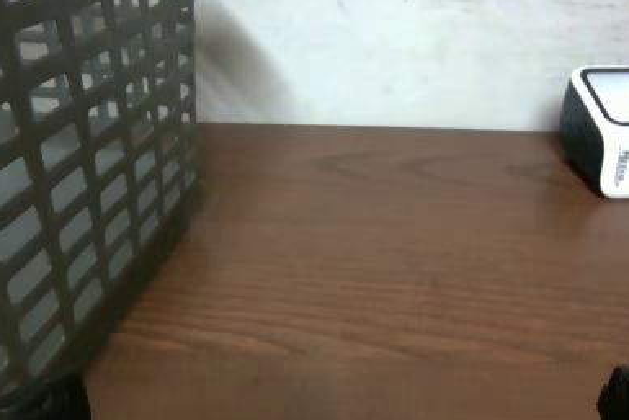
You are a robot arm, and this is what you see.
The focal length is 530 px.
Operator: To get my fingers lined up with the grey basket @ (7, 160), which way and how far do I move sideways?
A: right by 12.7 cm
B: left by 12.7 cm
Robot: B
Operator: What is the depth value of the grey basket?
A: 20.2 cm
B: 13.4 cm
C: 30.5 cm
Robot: A
